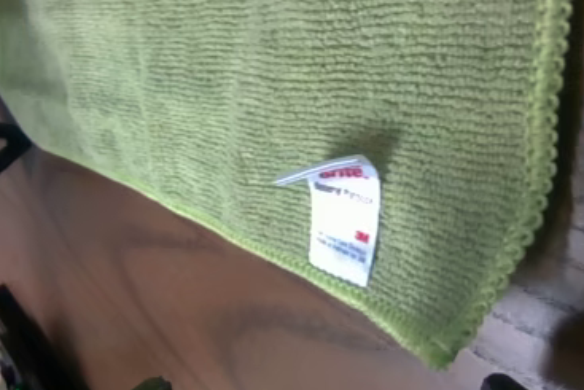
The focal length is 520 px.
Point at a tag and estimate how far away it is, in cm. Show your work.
Position in the image: (344, 182)
Edges: (320, 165), (368, 274)
Size in pixels = sqrt((368 - 320)^2 + (274 - 165)^2) = 119 px
Physical size ≈ 2.9 cm
Depth = focal length * physical size / size in pixels = 520 * 2.9 / 119 = 12.7 cm
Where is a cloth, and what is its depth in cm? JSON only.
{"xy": [214, 64], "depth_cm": 15.1}
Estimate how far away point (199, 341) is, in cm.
21.1
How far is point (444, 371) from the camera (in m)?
0.116
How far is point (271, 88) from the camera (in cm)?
13.4
